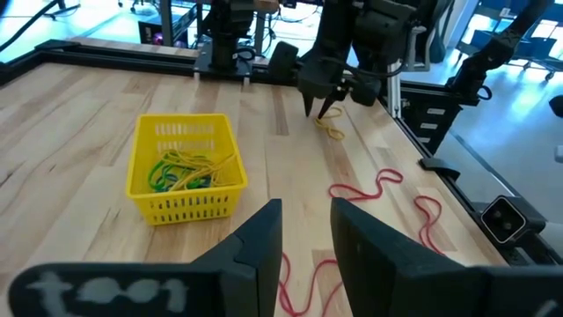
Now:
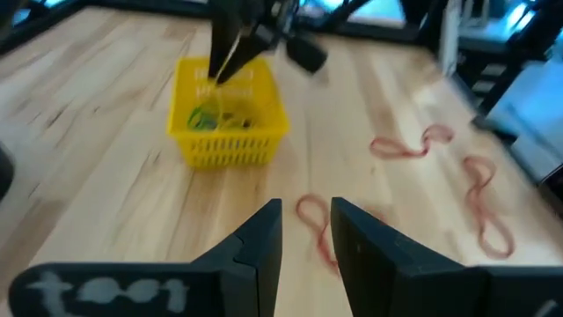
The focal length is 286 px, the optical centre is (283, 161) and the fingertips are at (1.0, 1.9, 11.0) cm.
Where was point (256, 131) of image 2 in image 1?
[217, 187]
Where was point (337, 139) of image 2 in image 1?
[296, 187]
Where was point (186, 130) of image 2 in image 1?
[145, 190]
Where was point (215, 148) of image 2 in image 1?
[176, 206]
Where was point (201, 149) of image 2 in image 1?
[161, 207]
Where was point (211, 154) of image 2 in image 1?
[172, 212]
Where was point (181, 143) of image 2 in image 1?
[141, 202]
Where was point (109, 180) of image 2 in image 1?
[63, 245]
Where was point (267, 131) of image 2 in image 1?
[226, 187]
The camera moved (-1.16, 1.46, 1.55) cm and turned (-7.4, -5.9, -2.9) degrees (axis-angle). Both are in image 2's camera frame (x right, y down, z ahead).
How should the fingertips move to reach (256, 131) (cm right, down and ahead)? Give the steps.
In image 1: (217, 187)
Lens distortion: small
With the camera's turn undone = (217, 187) rotated by (7.4, 5.9, 2.9) degrees = (247, 147)
Disparity in y = 147 - 131 = 16 px
Pixels from centre = 147 - 161 = -14 px
Depth = (focal length · move down - pixels from centre · move ahead) / disparity = (286 · 1.46 - (-14) · 1.55) / 16 = (417.56 - (-21.7)) / 16 = 439.26 / 16 = 27.5 cm
Right of the camera = (x - centre x) · depth / focal length = (256 - 283) · 27.5 / 286 = -2.6 cm
Down from the camera = (y - centre y) · depth / focal length = (131 - 161) · 27.5 / 286 = -2.9 cm
Offset = (right, down, depth) - fingertips = (-2.6, -2.9, 27.5) - (1.0, 1.9, 11.0) = (-3.6, -4.8, 16.5) cm
Between the fingers? no
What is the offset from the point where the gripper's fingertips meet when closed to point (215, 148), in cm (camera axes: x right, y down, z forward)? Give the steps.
In image 1: (176, 206)
Lens distortion: small
With the camera's turn undone = (176, 206) rotated by (7.4, 5.9, 2.9) degrees = (208, 163)
Disparity in y = 163 - 148 = 15 px
Pixels from centre = 163 - 161 = 2 px
Depth = (focal length · move down - pixels from centre · move ahead) / disparity = (286 · 1.46 - 2 · 1.55) / 15 = (417.56 - 3.1) / 15 = 414.46 / 15 = 27.6 cm
Right of the camera = (x - centre x) · depth / focal length = (215 - 283) · 27.6 / 286 = -6.6 cm
Down from the camera = (y - centre y) · depth / focal length = (148 - 161) · 27.6 / 286 = -1.3 cm
Offset = (right, down, depth) - fingertips = (-6.6, -1.3, 27.6) - (1.0, 1.9, 11.0) = (-7.6, -3.2, 16.6) cm
Between the fingers? no
